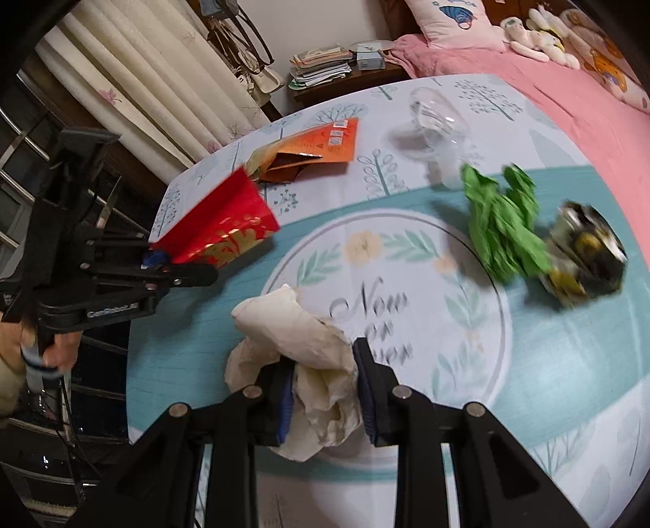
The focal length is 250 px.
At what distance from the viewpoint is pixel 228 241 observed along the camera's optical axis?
0.181 metres

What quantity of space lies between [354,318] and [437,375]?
7.1cm

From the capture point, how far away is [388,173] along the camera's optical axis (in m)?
0.215

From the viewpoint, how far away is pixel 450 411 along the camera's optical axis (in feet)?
0.228

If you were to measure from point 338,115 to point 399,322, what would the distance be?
0.281 meters

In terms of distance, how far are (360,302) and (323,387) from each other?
0.094 meters

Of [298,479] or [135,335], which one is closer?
[298,479]

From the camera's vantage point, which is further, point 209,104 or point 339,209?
point 209,104

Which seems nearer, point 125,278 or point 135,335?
point 125,278

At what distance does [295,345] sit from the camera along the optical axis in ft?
0.304

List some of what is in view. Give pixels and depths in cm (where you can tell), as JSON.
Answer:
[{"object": "dark crumpled wrapper", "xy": [585, 252]}, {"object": "crumpled green paper", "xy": [504, 228], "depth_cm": 12.1}, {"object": "orange snack bag", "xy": [317, 146], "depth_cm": 22.6}, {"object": "clear plastic bottle", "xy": [439, 118]}, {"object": "pink bed", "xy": [569, 89]}, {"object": "crumpled white tissue", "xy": [293, 325], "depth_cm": 9.7}]

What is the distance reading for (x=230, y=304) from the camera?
0.221 meters

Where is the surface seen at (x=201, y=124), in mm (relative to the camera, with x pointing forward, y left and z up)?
(483, 314, 394)

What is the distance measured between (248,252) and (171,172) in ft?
1.566

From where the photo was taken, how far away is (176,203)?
13.86 inches

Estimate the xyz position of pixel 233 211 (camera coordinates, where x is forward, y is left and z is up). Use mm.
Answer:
(185, 74, 54)

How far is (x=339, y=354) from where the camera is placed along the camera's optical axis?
9.2 centimetres

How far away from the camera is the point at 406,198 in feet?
0.648
